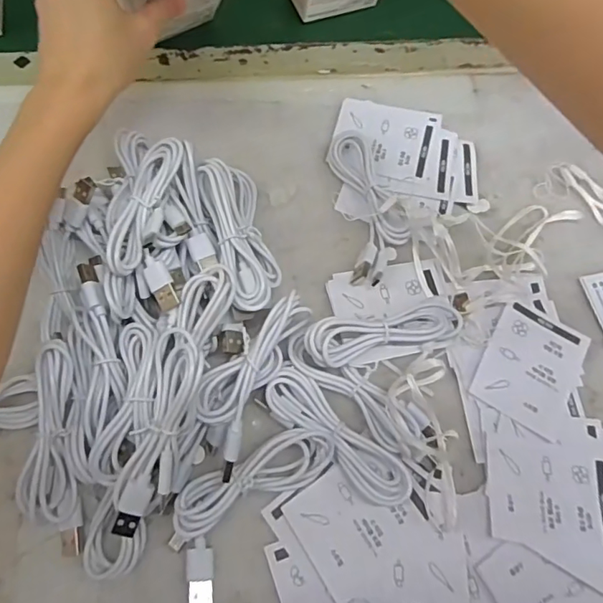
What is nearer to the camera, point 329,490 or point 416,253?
point 329,490

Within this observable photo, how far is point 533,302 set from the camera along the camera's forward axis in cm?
34.1

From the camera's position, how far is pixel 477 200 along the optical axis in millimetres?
359

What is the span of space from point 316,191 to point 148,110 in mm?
138

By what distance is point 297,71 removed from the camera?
0.375 m

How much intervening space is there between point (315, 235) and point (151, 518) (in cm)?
19.3

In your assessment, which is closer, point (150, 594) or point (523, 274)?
point (150, 594)

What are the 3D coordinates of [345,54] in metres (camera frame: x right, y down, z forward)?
(0.035, -0.202, 0.389)

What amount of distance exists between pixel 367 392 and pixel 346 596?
0.102 m

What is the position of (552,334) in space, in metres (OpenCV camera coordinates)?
(0.153, 0.017, 0.337)

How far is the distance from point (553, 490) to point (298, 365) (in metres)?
0.153

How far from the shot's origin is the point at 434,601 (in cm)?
28.6

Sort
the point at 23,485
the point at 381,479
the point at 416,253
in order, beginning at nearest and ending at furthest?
1. the point at 23,485
2. the point at 381,479
3. the point at 416,253

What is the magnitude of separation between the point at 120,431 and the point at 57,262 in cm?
10.7

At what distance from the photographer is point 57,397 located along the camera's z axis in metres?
0.264

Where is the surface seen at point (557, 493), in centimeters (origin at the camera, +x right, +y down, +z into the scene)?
(13.8, 10.2, 31.0)

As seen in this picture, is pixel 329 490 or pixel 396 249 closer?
pixel 329 490

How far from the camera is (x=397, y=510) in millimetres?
297

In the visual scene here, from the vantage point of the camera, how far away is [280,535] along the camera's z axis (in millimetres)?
286

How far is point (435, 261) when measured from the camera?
337mm

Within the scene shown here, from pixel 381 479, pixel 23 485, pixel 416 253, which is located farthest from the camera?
pixel 416 253

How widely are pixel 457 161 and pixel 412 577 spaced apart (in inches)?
10.20

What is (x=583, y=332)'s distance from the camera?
34.1cm
